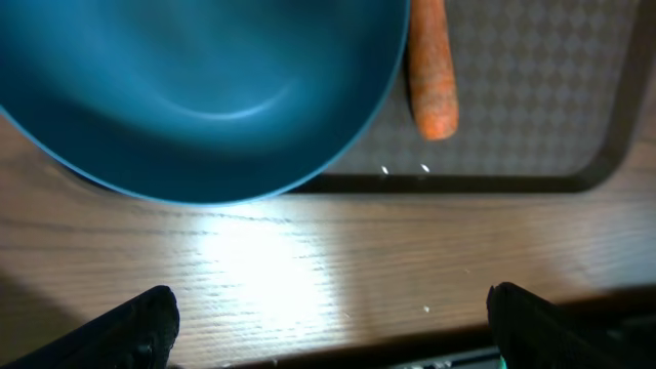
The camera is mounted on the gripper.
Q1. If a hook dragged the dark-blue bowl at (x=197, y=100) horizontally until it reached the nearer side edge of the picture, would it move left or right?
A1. left

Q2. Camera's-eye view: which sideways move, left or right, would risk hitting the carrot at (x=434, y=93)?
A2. right

